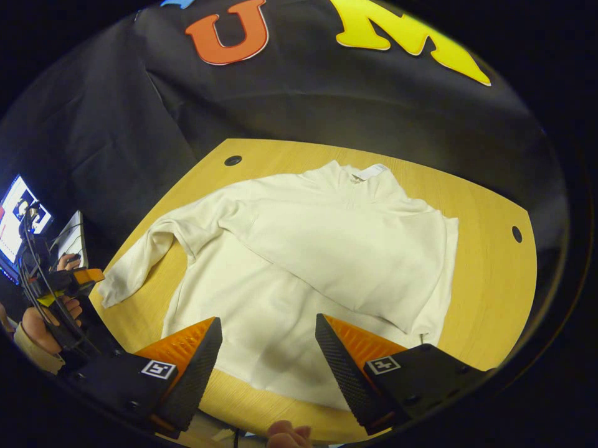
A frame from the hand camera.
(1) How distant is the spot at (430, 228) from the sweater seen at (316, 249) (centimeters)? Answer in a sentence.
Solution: Between the sweater seen at (316, 249) and the spot at (430, 228), the distance is 20.6 centimetres.
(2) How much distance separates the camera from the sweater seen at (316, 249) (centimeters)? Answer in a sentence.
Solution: In camera coordinates, the sweater seen at (316, 249) has a depth of 32.7 centimetres.
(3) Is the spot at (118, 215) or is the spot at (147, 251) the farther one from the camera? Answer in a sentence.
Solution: Between the spot at (118, 215) and the spot at (147, 251), the object deeper in the scene is the spot at (118, 215).
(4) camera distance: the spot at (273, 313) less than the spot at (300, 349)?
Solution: no
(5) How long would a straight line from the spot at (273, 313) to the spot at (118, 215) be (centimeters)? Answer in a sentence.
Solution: Measured in 3D, the distance from the spot at (273, 313) to the spot at (118, 215) is 101.5 centimetres.
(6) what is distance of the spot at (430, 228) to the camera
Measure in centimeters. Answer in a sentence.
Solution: The spot at (430, 228) lies at roughly 28.8 centimetres from the camera.
